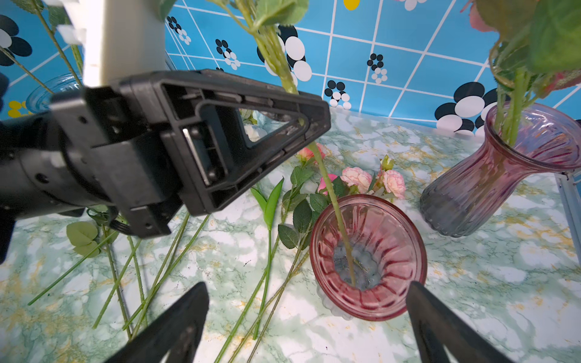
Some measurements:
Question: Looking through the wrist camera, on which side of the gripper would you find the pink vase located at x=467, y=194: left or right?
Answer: right

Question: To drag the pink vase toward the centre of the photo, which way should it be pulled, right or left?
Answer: left

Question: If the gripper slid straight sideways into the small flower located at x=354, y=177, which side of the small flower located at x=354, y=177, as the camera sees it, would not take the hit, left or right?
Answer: right

